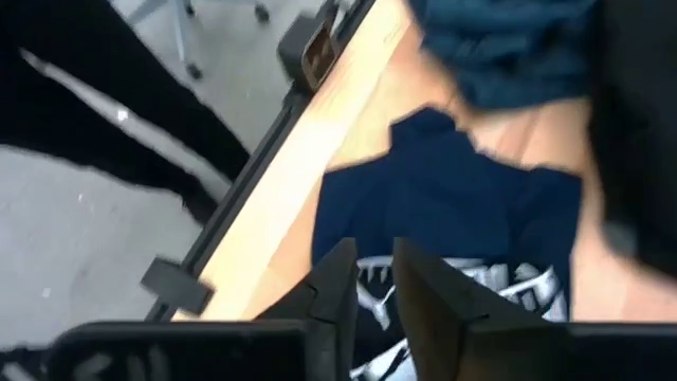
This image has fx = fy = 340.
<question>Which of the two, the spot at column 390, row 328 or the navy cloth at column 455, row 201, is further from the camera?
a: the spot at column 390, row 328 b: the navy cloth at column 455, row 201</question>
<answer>b</answer>
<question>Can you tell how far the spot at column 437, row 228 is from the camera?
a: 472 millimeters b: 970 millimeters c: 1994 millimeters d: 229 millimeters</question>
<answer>d</answer>
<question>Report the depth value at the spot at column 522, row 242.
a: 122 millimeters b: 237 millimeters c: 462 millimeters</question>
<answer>b</answer>
